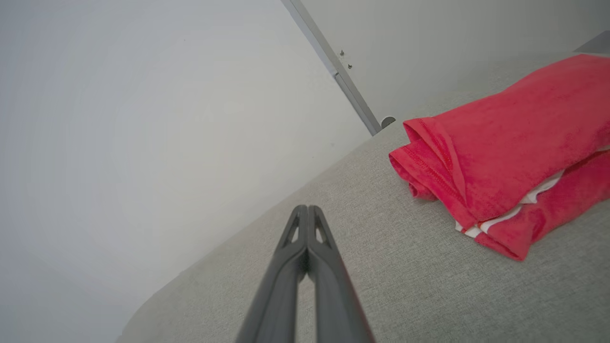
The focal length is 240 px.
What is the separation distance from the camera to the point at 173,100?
475mm

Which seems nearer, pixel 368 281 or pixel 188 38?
pixel 368 281

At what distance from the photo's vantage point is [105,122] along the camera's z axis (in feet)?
1.569

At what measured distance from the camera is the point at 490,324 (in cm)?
14.6

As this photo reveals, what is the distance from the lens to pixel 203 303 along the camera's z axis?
1.215ft

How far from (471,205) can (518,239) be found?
36 millimetres

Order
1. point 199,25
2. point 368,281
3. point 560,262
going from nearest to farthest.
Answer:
point 560,262
point 368,281
point 199,25

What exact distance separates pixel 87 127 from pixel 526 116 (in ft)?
2.319

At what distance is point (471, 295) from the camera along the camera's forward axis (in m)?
0.162

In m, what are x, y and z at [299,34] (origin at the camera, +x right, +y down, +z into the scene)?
(-0.011, -0.273, 0.465)

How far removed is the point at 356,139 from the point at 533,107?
0.390 m

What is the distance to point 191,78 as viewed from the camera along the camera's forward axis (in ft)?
1.526

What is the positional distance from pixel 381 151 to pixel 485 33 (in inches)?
17.09

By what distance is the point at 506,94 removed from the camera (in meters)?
0.217

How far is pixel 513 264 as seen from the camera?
159mm

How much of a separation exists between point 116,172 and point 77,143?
96 millimetres

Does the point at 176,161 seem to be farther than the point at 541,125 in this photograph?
Yes

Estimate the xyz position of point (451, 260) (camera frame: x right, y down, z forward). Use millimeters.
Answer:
(117, 72, 185)

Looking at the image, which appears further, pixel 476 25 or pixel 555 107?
pixel 476 25

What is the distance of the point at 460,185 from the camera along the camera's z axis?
7.61 inches

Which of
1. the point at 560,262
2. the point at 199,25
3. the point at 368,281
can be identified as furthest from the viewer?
the point at 199,25

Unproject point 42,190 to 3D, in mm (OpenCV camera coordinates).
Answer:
(-607, 44, 510)

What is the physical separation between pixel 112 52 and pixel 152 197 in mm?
314
